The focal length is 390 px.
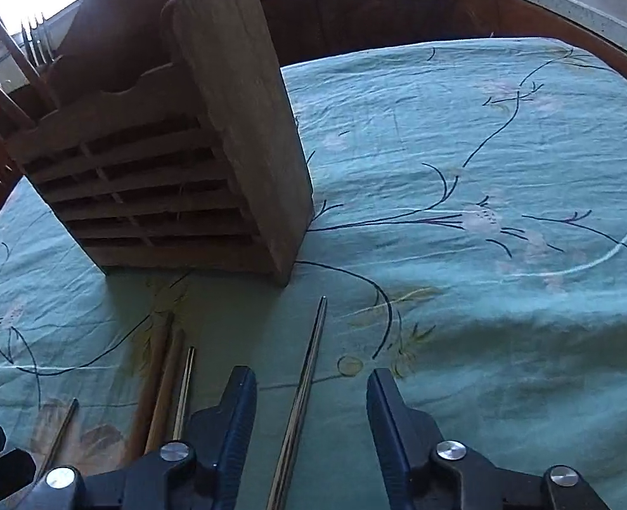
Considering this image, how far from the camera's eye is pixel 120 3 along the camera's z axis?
0.472ft

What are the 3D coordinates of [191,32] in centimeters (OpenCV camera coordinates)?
(-3.8, -7.1, 10.4)

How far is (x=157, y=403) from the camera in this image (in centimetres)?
14.6

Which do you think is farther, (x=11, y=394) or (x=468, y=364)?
(x=11, y=394)

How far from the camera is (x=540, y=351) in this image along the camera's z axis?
0.404 feet

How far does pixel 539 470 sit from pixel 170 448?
4.32 inches

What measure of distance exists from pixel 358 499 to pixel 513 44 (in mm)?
414

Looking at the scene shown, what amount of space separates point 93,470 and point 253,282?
0.118 m

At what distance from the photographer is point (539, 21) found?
1.344 feet

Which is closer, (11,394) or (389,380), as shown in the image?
(389,380)

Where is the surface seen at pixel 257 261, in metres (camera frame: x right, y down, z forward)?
(-0.025, 0.003, 0.173)

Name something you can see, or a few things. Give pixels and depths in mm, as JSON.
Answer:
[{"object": "dark thin chopstick", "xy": [294, 425], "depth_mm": 131}]

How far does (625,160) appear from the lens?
0.180 meters

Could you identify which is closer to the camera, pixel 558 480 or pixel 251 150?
pixel 558 480

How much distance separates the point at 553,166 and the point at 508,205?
49 mm

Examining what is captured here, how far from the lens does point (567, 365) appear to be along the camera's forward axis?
11.6 centimetres

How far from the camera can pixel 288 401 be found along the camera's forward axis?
0.454 feet

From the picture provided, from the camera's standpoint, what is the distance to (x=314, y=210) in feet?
0.694
